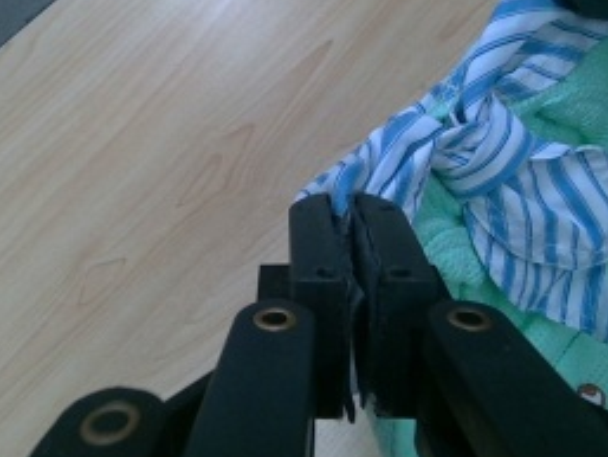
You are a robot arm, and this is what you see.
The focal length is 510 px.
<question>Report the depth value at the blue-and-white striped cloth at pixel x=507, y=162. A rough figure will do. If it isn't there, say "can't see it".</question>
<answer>11 cm</answer>
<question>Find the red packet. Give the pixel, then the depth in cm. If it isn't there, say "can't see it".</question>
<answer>can't see it</answer>
